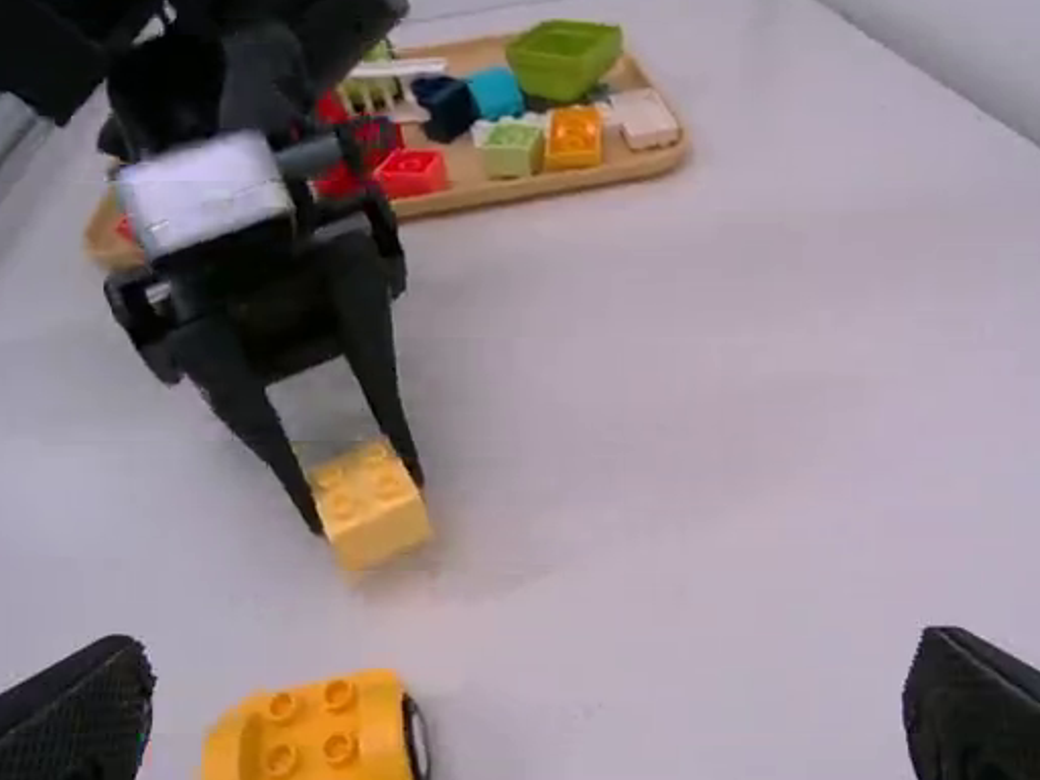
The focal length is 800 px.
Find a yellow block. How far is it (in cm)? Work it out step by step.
Pixel: (366, 492)
Edge pixels: (346, 455), (391, 555)
Apparent span = sqrt((391 - 346)^2 + (555 - 455)^2) = 110 px
Actual span: about 3.9 cm
Depth = focal length * actual span / apparent span = 800 * 3.9 / 110 = 28.4 cm
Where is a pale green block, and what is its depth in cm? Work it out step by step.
Pixel: (514, 143)
Edge pixels: (480, 150), (543, 150)
Apparent span = 543 - 480 = 63 px
Actual span: about 3.9 cm
Depth = focal length * actual span / apparent span = 800 * 3.9 / 63 = 49.5 cm
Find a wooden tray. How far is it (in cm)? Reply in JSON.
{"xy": [470, 191], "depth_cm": 47.2}
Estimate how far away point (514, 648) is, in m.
0.262
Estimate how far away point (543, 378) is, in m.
0.360
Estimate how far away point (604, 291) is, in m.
0.405
